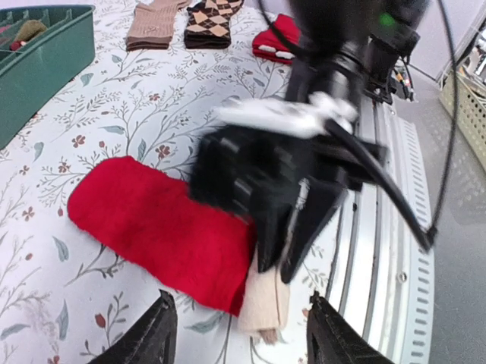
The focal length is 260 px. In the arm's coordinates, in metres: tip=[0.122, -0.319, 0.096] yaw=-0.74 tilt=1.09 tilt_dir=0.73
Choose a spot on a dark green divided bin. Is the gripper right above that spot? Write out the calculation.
Dark green divided bin: pixel (36, 71)
Spot straight below the gripper: (218, 323)
Offset right in the picture ≈ -0.231 m
Offset up in the picture ≈ 0.212 m
Picture right, in the arm's axes = (cos(yaw), sin(yaw)) = (cos(-0.74), sin(-0.74)) = (0.738, -0.674)
Picture up, in the arm's axes = (-sin(yaw), cos(yaw)) = (0.674, 0.738)
Move = offset right * picture right + offset up * picture up = -0.231 * (0.738, -0.674) + 0.212 * (0.674, 0.738) = (-0.028, 0.312) m
Goal = tip + move = (0.122, -0.319) + (-0.028, 0.312) = (0.094, -0.007) m
Distance to move = sqrt((-0.028)^2 + 0.312^2) = 0.313 m
Lined up (within 0.02 m)? 0.313 >= 0.02, so no
